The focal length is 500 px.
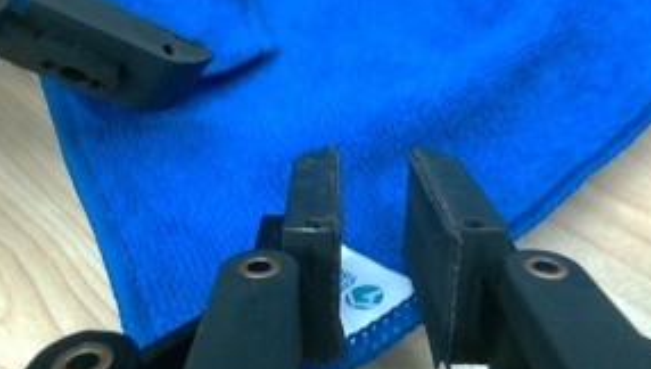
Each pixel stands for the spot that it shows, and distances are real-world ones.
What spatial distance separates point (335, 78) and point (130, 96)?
0.182 ft

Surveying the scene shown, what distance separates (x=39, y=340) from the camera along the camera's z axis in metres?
0.122

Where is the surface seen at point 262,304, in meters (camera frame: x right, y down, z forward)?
(-0.008, 0.015, 0.062)

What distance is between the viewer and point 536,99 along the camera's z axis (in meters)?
0.126

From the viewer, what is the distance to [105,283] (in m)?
0.121

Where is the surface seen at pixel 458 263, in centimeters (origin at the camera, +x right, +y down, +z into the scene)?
(1.9, 1.1, 7.2)

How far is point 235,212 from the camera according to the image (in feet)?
0.371

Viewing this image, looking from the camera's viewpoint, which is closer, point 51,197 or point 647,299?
point 647,299

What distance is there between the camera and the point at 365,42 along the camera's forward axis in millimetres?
150

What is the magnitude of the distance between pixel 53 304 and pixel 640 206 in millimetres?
150

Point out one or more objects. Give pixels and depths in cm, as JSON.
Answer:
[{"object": "small white label", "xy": [365, 294], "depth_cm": 9.5}]

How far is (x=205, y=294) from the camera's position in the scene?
101mm

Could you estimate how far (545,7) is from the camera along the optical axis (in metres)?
0.148

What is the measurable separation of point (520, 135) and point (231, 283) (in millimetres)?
84

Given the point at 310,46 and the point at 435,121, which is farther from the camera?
the point at 310,46

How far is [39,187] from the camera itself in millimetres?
143

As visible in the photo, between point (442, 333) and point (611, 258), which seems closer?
point (442, 333)

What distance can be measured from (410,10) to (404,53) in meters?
0.018
